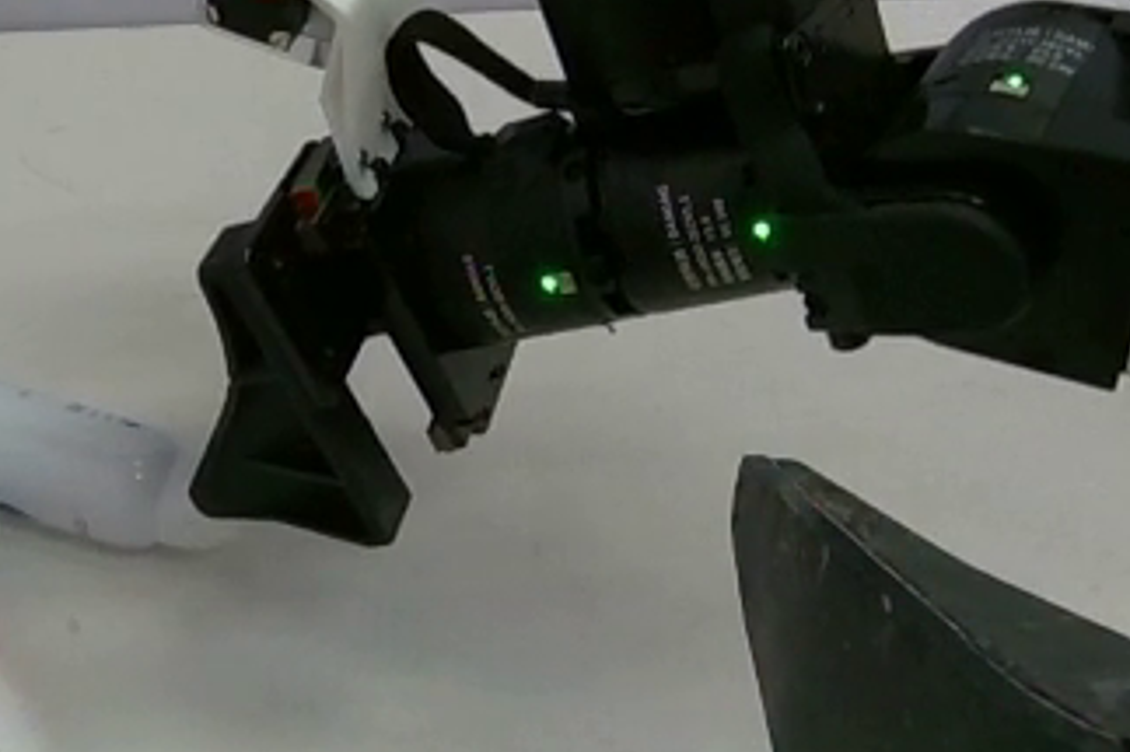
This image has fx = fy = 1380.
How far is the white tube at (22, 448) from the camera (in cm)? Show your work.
True span ≈ 4.1 cm
Endpoints: (6, 505), (38, 394)
Span in the image = √((38 - 6)² + (505 - 394)²) = 116 px
Distance from the camera = focal length × true span / span in the image = 1380 × 4.1 / 116 = 48.8 cm
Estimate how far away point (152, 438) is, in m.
0.480
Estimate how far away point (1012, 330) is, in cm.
30.2
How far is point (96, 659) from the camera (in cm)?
46.2
